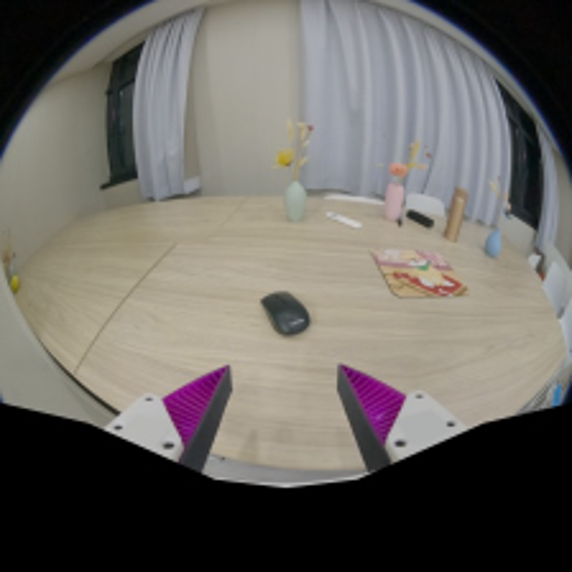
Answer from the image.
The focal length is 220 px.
Operator: checking depth order, the point at column 241, row 389 or the point at column 455, row 233 nearer the camera?
Robot: The point at column 241, row 389.
Operator: How far is the point at column 279, row 223 from where the picture was taken, in metres?
Robot: About 0.716 m.
Operator: How far into the scene is the point at column 414, row 213, counting from the camera, in metres?
Robot: About 0.784 m.
Operator: Tell me the distance from the viewpoint to the point at column 330, row 468. Measure in metres.
Robot: About 0.189 m.
